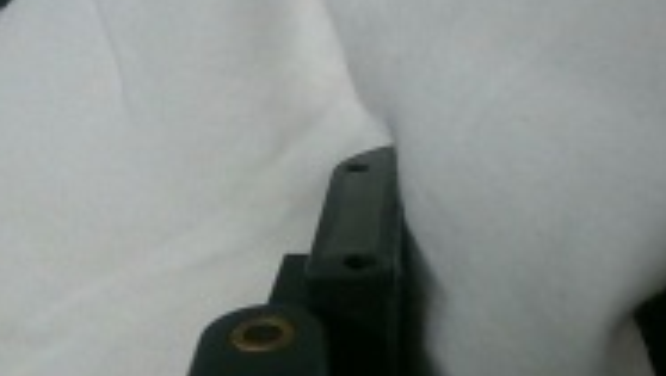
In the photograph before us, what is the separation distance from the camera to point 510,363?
0.266 feet

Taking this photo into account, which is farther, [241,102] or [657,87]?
[241,102]

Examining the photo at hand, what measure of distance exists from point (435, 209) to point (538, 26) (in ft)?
0.078

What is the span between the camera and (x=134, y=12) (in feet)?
0.468

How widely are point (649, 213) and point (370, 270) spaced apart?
28 millimetres

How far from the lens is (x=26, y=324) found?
13.2 centimetres

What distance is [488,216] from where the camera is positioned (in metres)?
0.084

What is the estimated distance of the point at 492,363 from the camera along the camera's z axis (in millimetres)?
82

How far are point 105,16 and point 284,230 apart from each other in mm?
60

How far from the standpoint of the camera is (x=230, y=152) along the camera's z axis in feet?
0.410

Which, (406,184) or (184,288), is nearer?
(406,184)

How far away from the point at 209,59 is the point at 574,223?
0.071 meters

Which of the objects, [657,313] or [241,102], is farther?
[241,102]

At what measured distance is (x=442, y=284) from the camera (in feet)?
0.288

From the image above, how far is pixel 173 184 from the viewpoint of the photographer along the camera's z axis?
12.9cm

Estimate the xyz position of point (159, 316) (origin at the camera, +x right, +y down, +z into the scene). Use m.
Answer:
(-0.026, 0.020, 0.123)

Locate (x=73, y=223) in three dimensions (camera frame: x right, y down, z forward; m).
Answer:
(-0.043, 0.006, 0.135)

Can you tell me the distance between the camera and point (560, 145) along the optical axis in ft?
0.262

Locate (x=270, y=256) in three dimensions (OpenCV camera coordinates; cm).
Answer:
(-0.9, 1.0, 11.9)

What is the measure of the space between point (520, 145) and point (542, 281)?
15 mm
